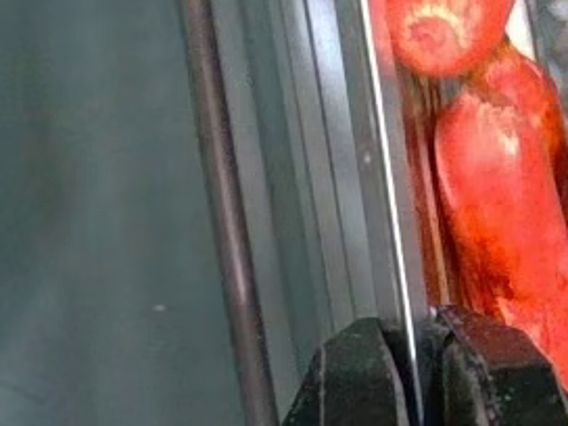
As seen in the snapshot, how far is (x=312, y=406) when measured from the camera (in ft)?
0.237

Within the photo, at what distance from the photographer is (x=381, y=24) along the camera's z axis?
0.331ft

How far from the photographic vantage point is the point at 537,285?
122mm

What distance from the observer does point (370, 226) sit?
0.092 m
